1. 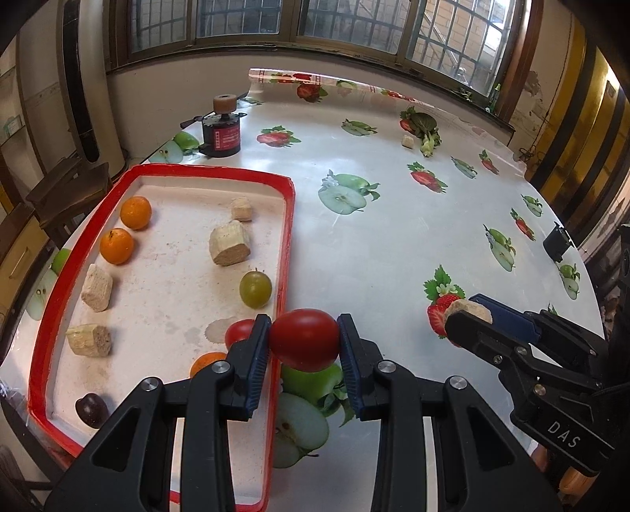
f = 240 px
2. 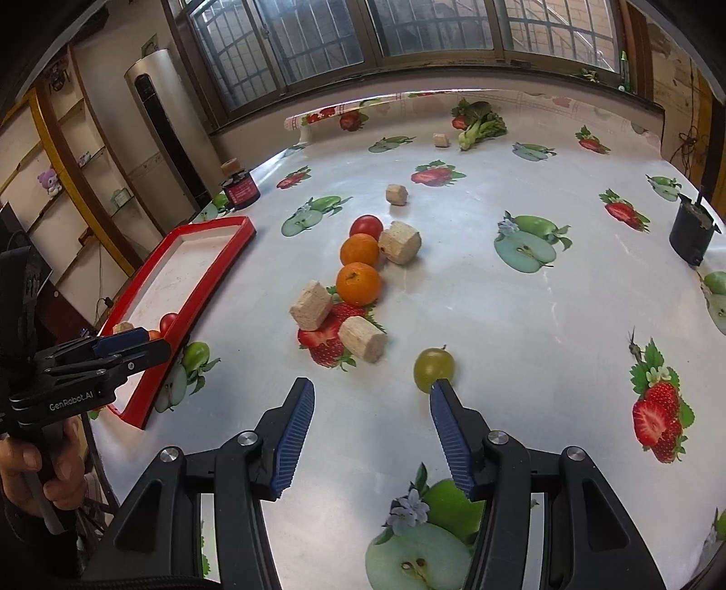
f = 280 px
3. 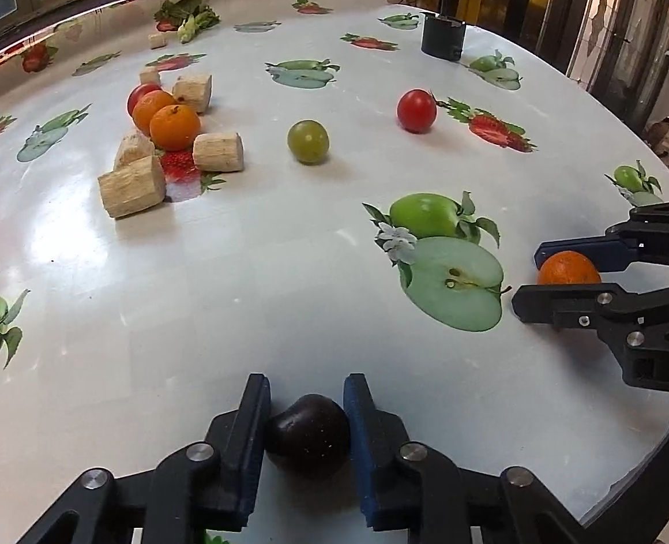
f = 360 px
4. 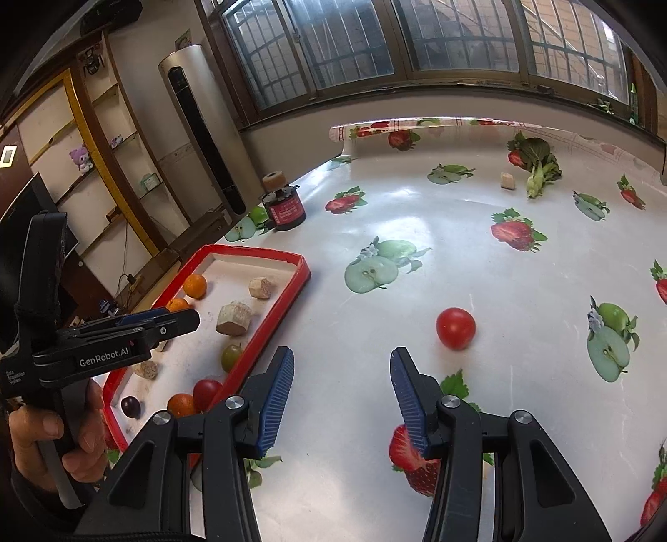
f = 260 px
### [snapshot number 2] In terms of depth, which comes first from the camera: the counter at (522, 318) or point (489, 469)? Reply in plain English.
Between the counter at (522, 318) and point (489, 469), the one closer to the camera is point (489, 469).

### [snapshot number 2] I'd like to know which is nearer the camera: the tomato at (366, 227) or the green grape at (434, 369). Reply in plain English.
Weighing the tomato at (366, 227) against the green grape at (434, 369) for camera distance, the nearer is the green grape.

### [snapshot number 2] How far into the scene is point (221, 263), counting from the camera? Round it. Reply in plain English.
The distance between the camera and point (221, 263) comes out to 30 cm.

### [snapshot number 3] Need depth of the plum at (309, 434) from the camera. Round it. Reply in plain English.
The camera is separated from the plum at (309, 434) by 10 cm.

